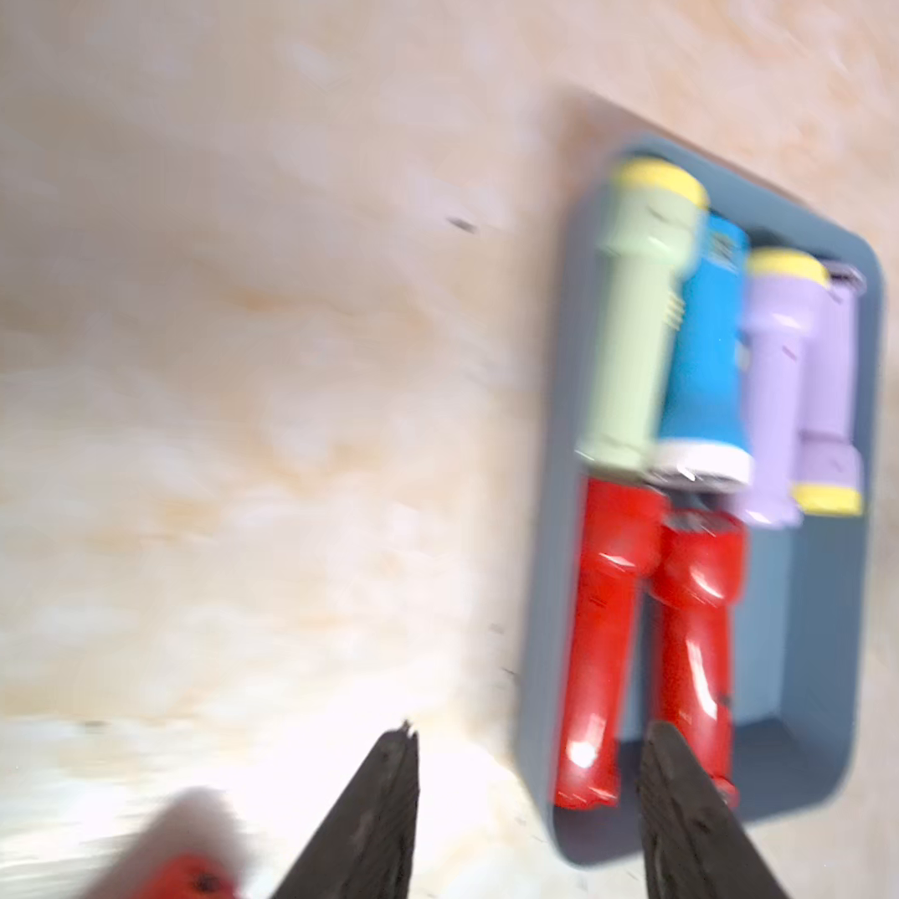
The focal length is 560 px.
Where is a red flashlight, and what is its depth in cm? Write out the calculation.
Location: (623, 522)
Opposite edges: (589, 808), (628, 485)
Size in pixels = √((628 − 589)² + (808 − 485)²) = 325 px
Real size ≈ 11.8 cm
Depth = focal length × real size / size in pixels = 560 × 11.8 / 325 = 20.3 cm
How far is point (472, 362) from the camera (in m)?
0.23
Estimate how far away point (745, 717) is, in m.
0.31
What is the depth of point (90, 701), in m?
0.17
